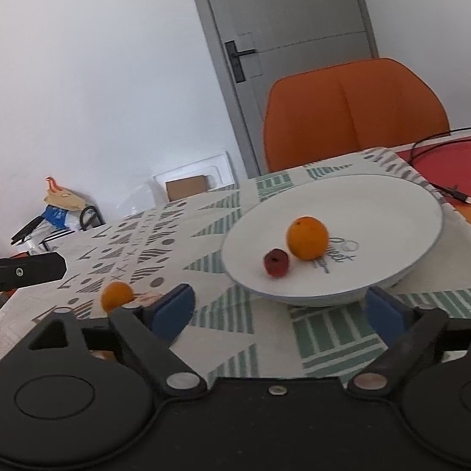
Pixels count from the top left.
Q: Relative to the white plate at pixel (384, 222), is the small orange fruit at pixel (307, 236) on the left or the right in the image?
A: left
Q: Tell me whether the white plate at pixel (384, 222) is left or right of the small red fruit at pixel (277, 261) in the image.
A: right
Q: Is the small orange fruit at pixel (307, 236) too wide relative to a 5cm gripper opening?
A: no
